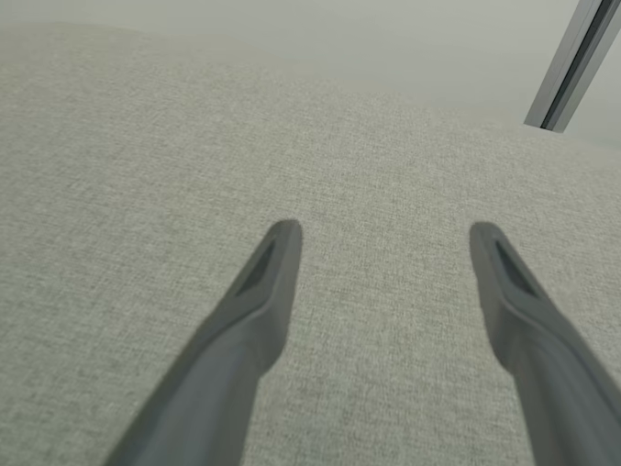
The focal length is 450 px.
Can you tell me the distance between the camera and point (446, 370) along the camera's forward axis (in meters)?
0.174

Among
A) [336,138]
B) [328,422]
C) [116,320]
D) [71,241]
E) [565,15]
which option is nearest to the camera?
[328,422]

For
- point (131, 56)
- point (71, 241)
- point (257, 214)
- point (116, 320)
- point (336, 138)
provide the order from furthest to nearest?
point (131, 56) → point (336, 138) → point (257, 214) → point (71, 241) → point (116, 320)

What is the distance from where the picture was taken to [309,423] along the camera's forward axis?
15.8cm

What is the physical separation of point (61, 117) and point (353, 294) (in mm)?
208

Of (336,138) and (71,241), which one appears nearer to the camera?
(71,241)

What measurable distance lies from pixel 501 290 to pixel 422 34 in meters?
0.625

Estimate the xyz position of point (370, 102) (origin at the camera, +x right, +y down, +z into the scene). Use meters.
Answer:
(0.048, -0.108, 0.359)

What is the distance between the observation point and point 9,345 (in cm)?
17.4

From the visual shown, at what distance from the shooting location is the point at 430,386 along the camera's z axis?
0.555 feet

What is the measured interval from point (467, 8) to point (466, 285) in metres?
0.520

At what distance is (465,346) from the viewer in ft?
0.596

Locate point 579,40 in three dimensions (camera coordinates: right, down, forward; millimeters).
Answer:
(382, -278, 565)

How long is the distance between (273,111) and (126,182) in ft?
0.387

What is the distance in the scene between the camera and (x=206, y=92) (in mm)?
334

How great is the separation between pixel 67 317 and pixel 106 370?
2.9 centimetres

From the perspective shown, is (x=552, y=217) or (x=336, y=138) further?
(x=336, y=138)

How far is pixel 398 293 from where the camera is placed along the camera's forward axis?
0.201 m

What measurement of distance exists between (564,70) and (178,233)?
2.054 feet

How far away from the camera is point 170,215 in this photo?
22.7cm

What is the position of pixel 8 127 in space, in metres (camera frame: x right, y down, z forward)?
(-0.164, -0.059, 0.274)

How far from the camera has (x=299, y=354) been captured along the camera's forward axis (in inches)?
6.94

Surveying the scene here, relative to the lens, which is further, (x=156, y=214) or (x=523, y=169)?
(x=523, y=169)
